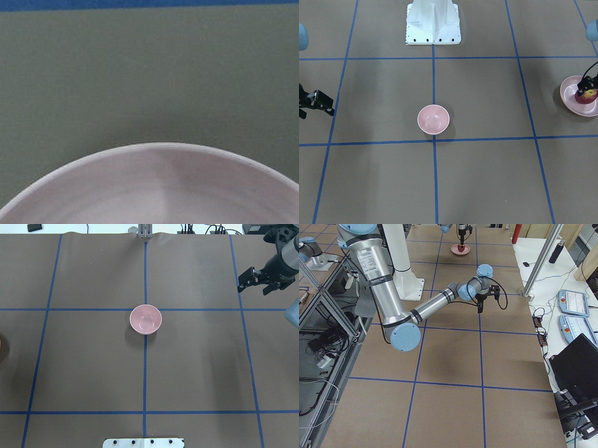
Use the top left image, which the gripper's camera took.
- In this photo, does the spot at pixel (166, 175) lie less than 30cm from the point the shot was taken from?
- Yes
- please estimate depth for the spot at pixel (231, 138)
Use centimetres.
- 22.1cm
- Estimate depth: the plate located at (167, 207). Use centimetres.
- 20.9cm
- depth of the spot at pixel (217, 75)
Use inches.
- 8.8in
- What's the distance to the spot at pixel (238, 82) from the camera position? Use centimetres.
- 22.4cm
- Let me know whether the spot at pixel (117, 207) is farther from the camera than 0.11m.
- Yes
